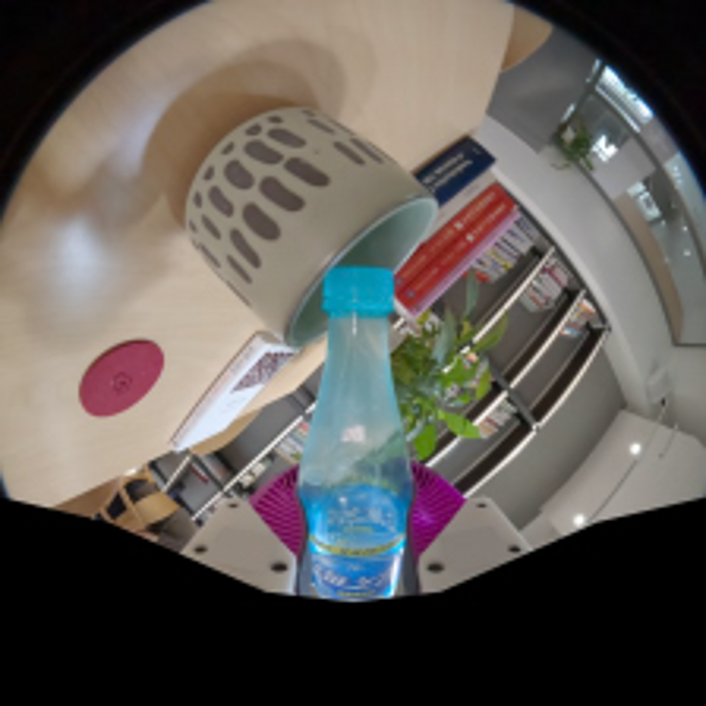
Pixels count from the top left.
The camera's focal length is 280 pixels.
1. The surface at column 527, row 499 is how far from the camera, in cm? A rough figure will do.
It's roughly 192 cm from the lens.
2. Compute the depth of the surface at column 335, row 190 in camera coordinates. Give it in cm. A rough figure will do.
It's roughly 7 cm from the lens.
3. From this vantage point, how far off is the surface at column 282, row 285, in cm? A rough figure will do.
That's 8 cm.
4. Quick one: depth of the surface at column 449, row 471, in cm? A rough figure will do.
Around 197 cm.
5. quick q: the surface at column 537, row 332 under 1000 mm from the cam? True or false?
False.
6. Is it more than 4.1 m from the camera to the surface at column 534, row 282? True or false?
False.
